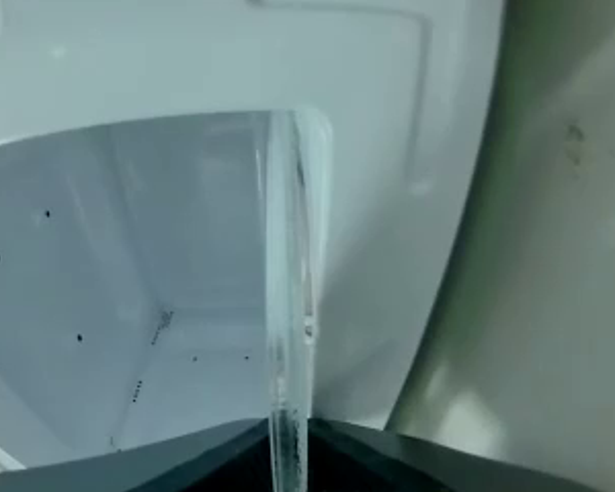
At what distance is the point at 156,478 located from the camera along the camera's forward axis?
0.195 ft

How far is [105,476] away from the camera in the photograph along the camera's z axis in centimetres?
5.7

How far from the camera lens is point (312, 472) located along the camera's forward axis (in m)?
0.09

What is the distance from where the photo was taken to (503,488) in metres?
0.05

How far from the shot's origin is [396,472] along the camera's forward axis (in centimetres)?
6.4
